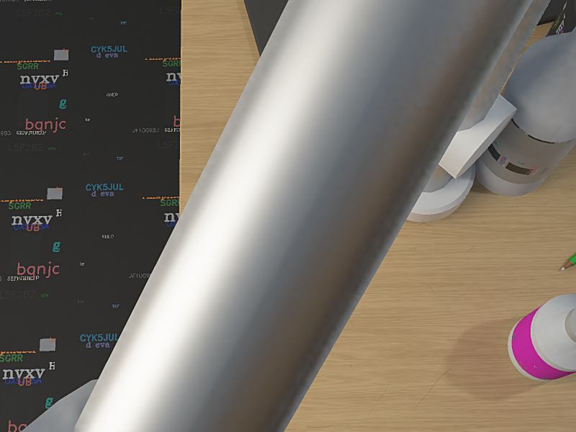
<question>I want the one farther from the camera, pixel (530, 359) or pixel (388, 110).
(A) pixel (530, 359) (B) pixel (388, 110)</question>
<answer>(A) pixel (530, 359)</answer>
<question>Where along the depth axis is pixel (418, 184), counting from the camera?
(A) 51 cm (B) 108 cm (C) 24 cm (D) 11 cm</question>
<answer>(C) 24 cm</answer>
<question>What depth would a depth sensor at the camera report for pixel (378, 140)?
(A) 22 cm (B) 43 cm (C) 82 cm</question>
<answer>(A) 22 cm</answer>
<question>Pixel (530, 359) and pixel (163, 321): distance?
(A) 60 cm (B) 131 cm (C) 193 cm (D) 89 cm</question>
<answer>(A) 60 cm</answer>
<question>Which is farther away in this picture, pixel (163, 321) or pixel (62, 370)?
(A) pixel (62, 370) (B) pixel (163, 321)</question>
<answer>(A) pixel (62, 370)</answer>
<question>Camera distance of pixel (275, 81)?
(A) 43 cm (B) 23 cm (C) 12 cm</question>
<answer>(B) 23 cm</answer>
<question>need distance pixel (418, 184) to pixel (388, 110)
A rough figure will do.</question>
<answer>3 cm</answer>
